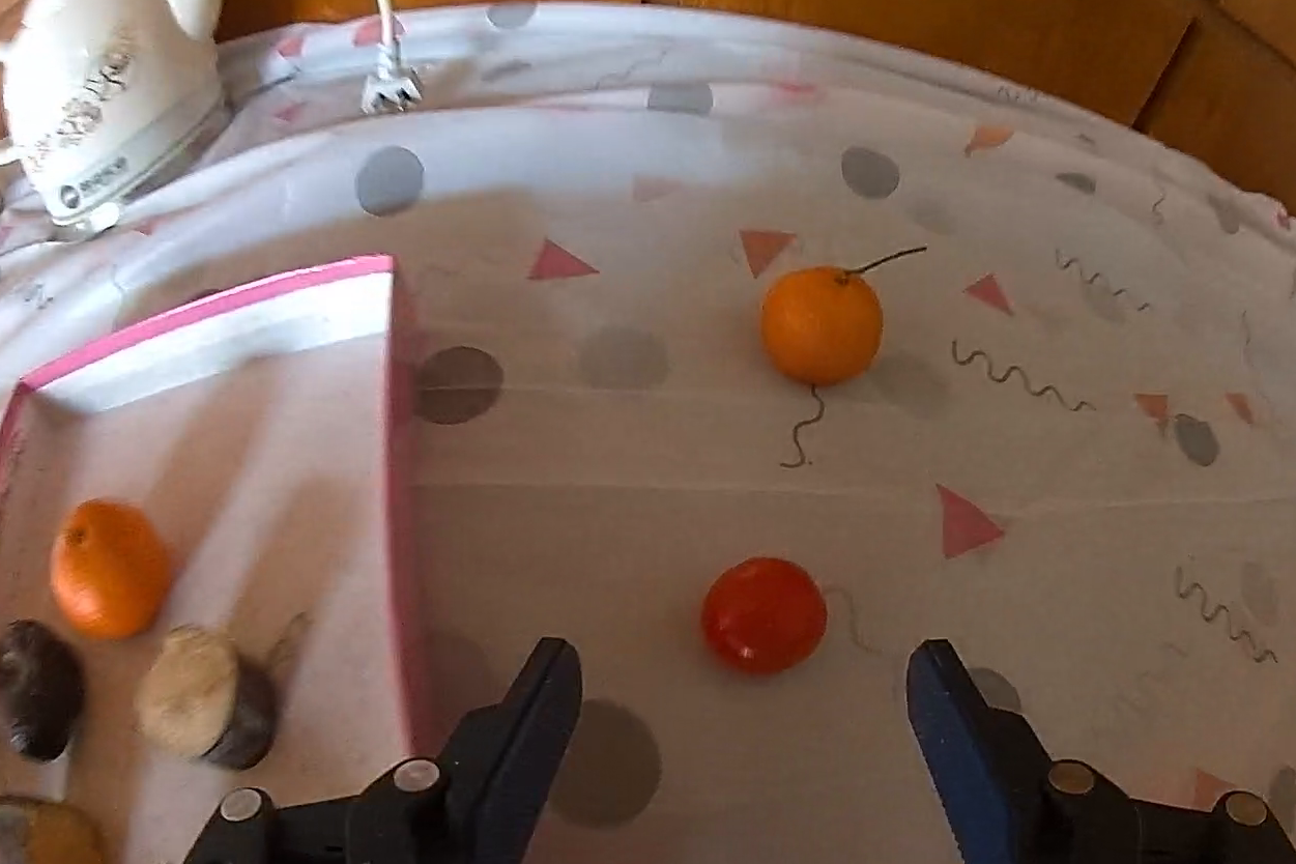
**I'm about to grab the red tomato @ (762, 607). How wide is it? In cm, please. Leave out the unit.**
3.0

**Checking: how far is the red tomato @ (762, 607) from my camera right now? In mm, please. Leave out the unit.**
148

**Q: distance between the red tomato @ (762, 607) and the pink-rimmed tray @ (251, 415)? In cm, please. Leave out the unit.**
17.6

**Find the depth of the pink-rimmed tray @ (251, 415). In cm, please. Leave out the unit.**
16.3

